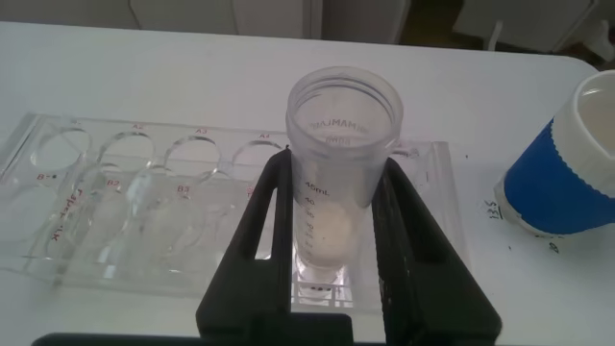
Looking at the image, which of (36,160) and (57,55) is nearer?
(36,160)

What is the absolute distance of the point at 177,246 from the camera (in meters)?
0.15

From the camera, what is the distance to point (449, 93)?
0.28 m

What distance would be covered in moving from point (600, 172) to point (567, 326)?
0.10 metres

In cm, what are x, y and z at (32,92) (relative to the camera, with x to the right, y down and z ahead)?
(-24.3, -7.5, 27.5)

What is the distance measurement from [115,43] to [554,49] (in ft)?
5.05

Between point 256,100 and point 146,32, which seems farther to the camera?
point 146,32

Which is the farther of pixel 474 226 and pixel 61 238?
pixel 474 226

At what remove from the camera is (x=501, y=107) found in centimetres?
27.3

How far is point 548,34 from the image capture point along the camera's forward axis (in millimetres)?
1186

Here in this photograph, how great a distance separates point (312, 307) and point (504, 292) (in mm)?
124

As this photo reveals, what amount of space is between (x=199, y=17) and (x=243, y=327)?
1.31 m

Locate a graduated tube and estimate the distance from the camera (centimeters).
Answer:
[338,183], 10.3 centimeters

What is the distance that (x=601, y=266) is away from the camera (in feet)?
0.68

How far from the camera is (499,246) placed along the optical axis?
21.4 centimetres

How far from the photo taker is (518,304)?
0.20m

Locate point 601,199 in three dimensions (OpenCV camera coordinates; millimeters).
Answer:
(153, 12, 160)

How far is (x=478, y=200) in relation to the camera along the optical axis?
0.755ft
